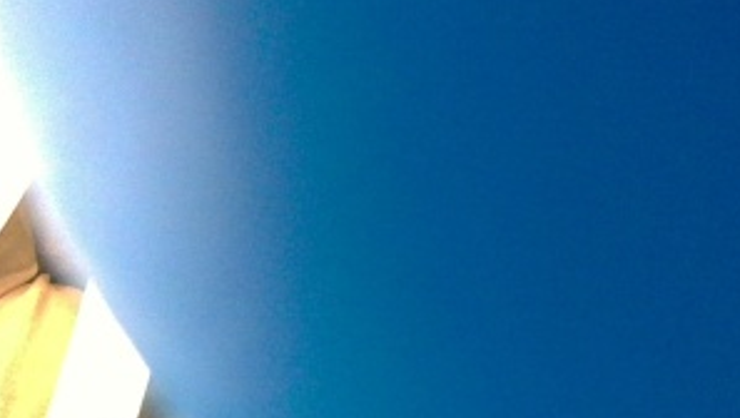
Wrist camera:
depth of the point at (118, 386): 16.6cm
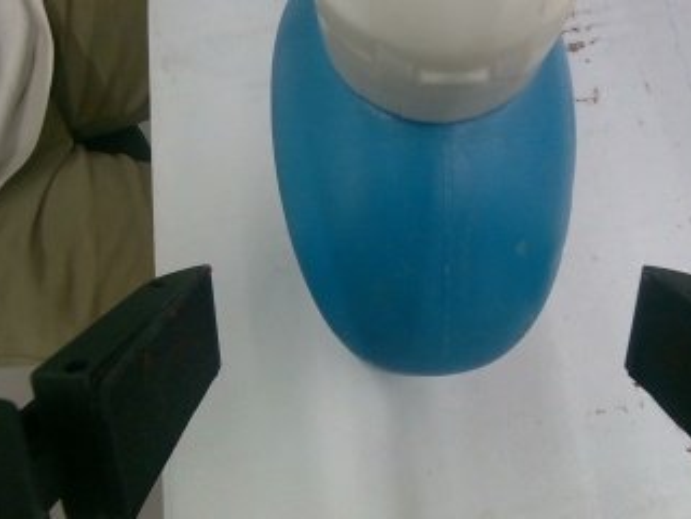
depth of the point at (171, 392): 8.0cm
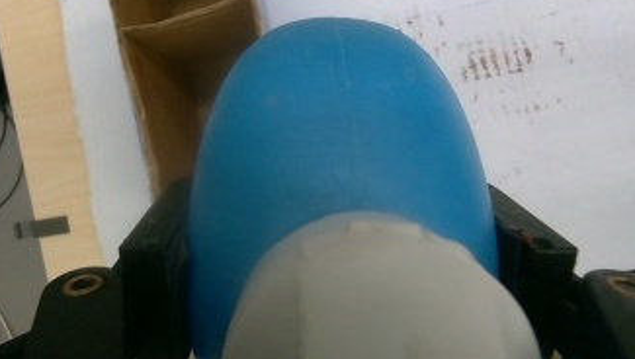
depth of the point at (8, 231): 101.2cm
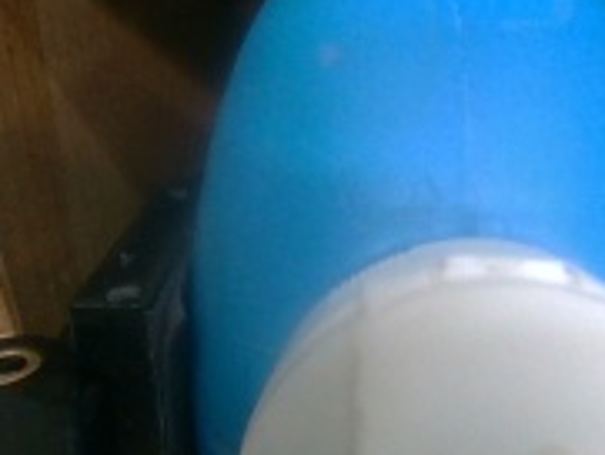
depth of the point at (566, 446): 5.1cm
